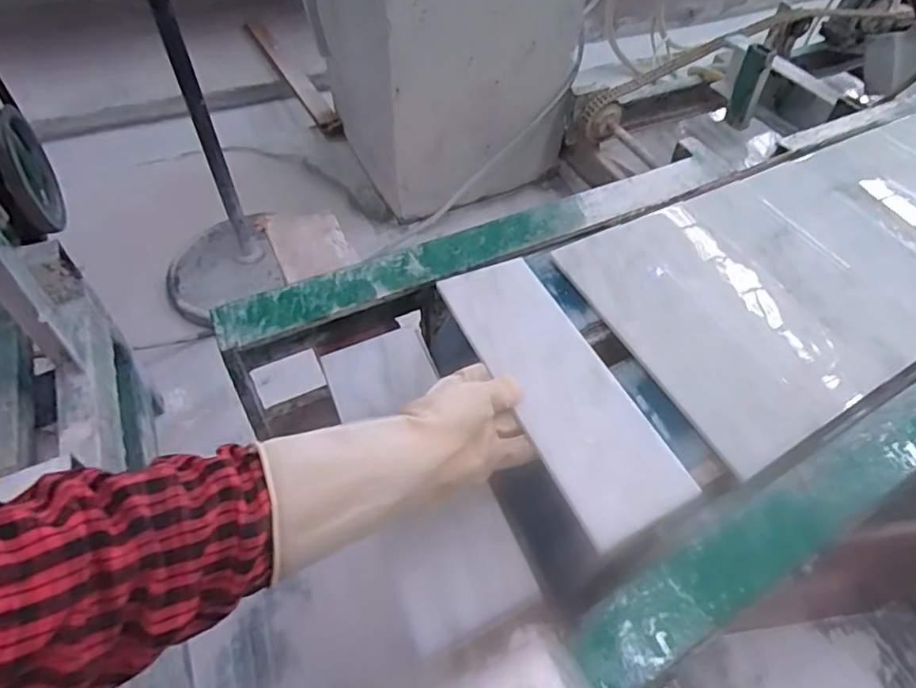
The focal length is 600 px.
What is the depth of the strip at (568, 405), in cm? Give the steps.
Endpoints: (489, 266), (651, 525)
True size ≈ 28.7 cm
Apparent size = √((651 - 489)² + (525 - 266)²) = 305 px
Depth = focal length × true size / apparent size = 600 × 28.7 / 305 = 56.5 cm
